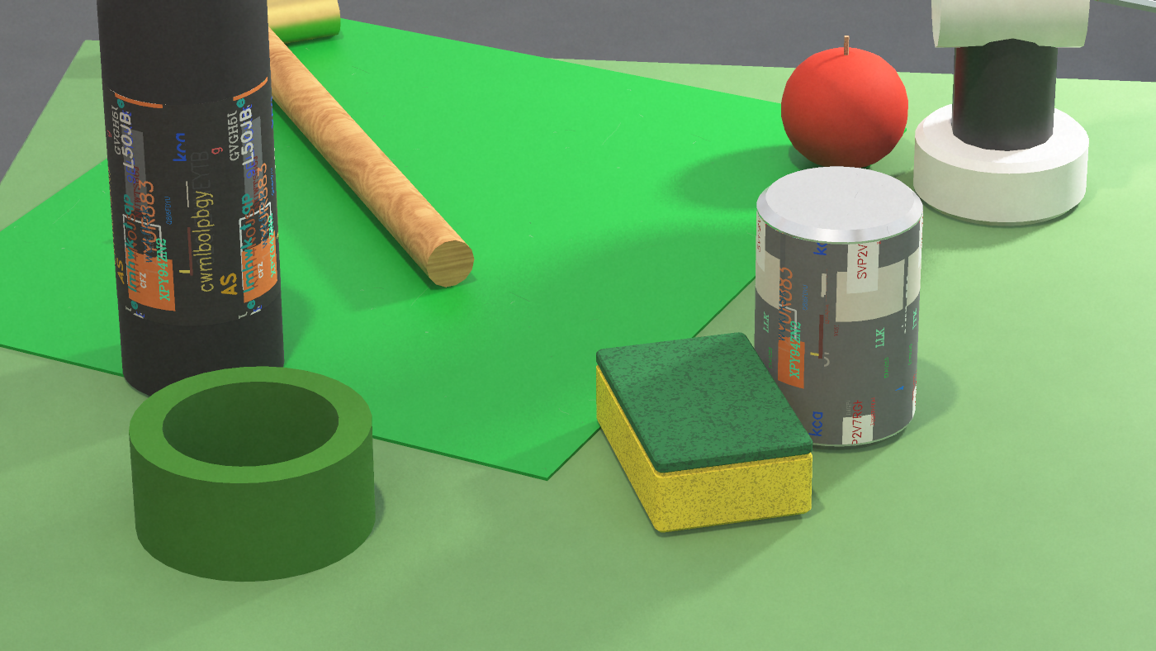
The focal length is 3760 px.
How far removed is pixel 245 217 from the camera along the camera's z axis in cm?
170.1

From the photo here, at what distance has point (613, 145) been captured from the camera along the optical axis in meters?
1.983

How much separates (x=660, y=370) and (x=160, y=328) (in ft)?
0.760

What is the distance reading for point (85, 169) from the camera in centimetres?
196.5

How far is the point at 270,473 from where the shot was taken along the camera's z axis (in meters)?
1.580

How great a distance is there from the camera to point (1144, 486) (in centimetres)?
166.2

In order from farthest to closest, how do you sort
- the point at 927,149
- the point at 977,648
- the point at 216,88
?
the point at 927,149 → the point at 216,88 → the point at 977,648

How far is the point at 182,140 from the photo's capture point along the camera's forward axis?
1.672 m

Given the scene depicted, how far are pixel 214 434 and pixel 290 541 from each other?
0.295 feet

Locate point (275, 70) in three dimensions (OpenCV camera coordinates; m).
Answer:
(-0.163, -0.137, 2.018)

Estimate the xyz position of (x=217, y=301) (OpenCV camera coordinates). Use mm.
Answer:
(-164, -11, 1712)

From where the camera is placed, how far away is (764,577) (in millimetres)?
1595

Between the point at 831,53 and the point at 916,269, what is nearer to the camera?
the point at 916,269

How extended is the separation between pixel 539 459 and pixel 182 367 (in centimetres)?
17.4

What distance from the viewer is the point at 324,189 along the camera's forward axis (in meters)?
1.937

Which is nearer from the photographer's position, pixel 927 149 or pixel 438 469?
pixel 438 469

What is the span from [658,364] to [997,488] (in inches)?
6.33
